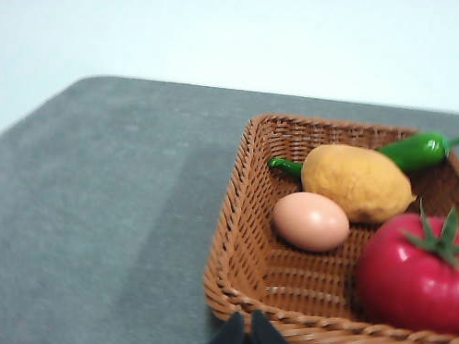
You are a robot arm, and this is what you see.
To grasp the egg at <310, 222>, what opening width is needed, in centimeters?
6
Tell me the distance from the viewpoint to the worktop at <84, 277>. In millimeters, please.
293
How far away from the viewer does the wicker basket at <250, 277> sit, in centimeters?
27
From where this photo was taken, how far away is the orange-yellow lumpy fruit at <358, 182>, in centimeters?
33
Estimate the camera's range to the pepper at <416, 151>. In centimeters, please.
38
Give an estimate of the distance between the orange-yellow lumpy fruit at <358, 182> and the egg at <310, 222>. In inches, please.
2
